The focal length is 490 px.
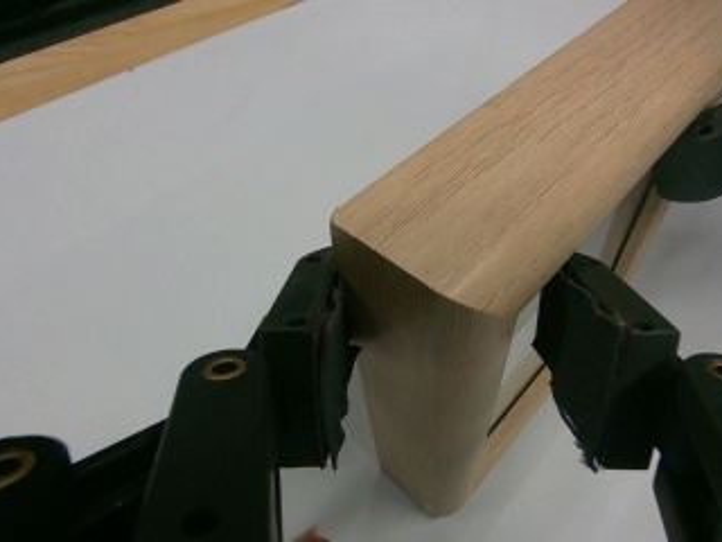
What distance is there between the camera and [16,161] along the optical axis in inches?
10.39

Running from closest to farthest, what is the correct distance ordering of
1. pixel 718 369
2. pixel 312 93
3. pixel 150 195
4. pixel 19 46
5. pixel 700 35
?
pixel 718 369 < pixel 700 35 < pixel 150 195 < pixel 312 93 < pixel 19 46

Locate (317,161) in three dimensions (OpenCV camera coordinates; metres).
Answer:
(-0.023, -0.058, 0.262)

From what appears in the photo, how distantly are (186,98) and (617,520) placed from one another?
29.7 cm

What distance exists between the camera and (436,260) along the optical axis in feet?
0.234

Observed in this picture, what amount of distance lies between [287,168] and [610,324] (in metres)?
0.216

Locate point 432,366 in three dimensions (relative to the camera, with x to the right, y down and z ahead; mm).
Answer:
(12, 17, 84)

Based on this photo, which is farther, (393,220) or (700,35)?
(700,35)

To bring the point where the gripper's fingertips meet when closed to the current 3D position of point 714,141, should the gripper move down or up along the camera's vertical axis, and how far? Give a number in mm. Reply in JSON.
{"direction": "up", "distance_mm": 43}

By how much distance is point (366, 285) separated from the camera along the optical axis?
8.4 centimetres

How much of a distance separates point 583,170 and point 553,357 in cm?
3.3

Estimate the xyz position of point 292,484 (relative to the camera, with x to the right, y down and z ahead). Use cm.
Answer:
(-2.3, 7.2, 16.8)

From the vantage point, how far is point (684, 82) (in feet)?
0.315

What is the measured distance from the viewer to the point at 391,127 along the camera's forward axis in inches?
10.93

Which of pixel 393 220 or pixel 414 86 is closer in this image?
pixel 393 220

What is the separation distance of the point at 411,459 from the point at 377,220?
0.257 ft

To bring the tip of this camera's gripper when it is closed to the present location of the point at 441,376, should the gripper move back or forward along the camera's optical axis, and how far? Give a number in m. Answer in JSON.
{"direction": "back", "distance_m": 0.029}

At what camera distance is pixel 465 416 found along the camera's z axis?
9.3 cm

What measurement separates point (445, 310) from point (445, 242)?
0.034 ft

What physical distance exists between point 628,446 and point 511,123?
0.058 metres

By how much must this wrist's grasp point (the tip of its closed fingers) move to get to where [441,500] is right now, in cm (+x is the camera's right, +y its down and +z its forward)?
(0.4, 5.9, 2.9)

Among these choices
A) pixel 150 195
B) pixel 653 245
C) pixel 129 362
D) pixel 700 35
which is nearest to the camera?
pixel 700 35

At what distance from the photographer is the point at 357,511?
0.162m

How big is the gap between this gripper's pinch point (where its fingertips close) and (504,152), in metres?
0.041

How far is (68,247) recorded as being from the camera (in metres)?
0.230

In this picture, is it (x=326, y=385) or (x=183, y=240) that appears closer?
(x=326, y=385)

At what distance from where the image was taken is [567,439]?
173mm
